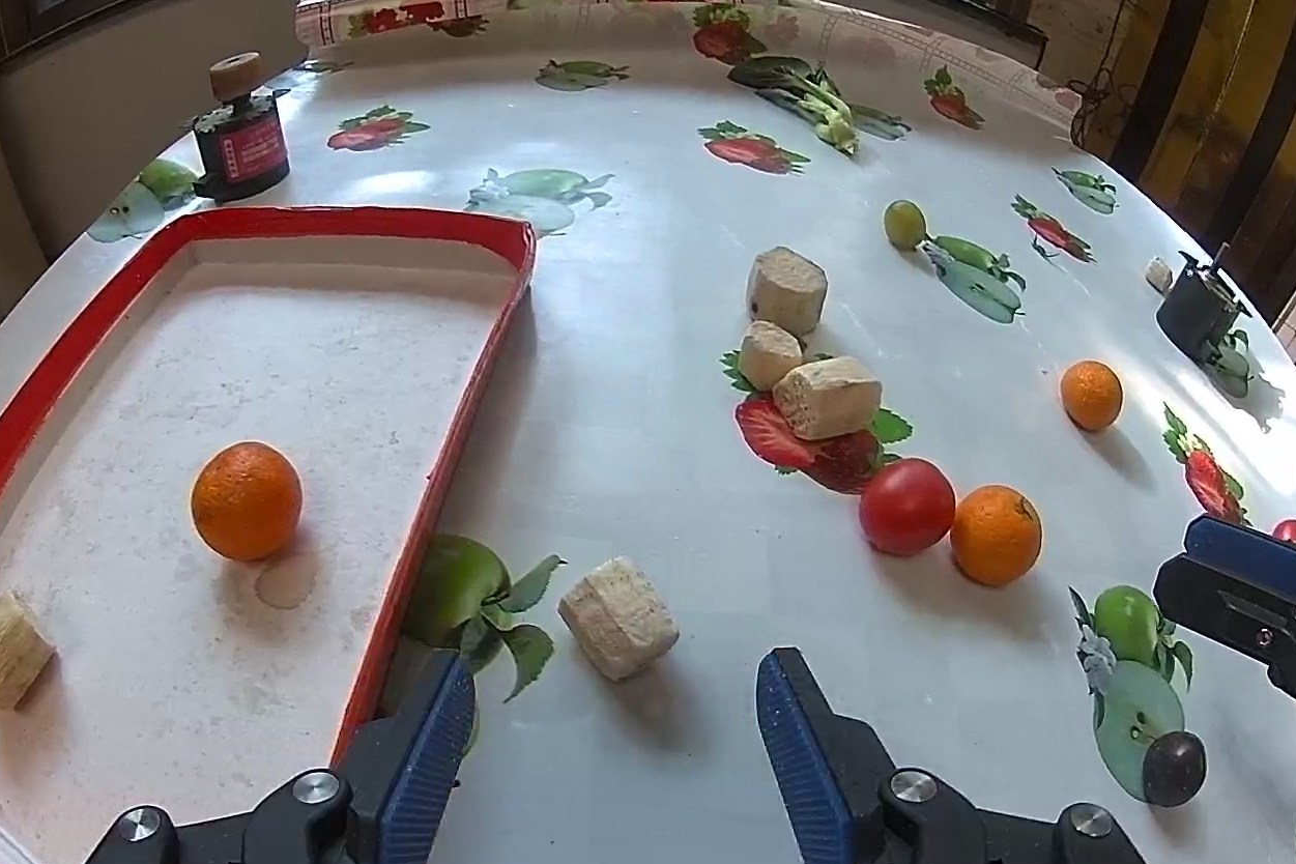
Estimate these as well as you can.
Spin the picture half a turn in its own plane. Which side of the beige cut chunk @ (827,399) is the orange @ (245,497) on then, left or right?
right
If someone meant to list the beige cut chunk and the orange @ (245,497) from left to right but mistakenly went right to left, which would they name first, the beige cut chunk or the orange @ (245,497)?
the beige cut chunk
